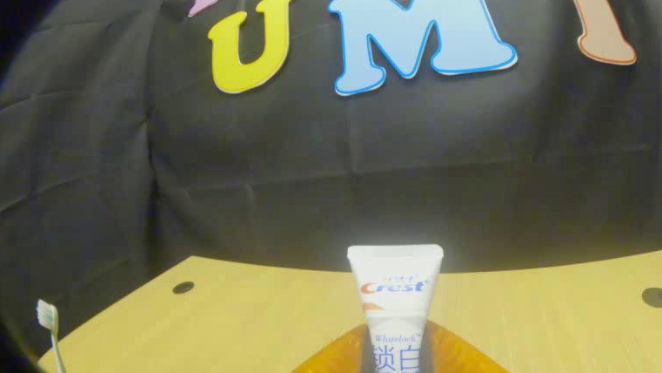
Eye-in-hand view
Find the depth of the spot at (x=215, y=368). 0.250 metres
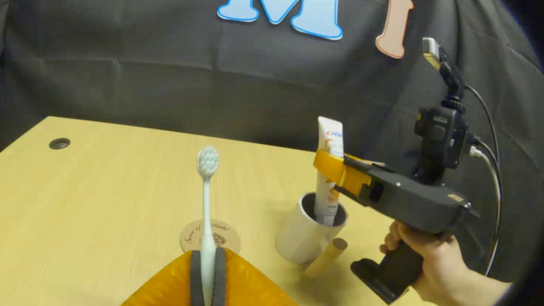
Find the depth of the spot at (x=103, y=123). 0.584 metres
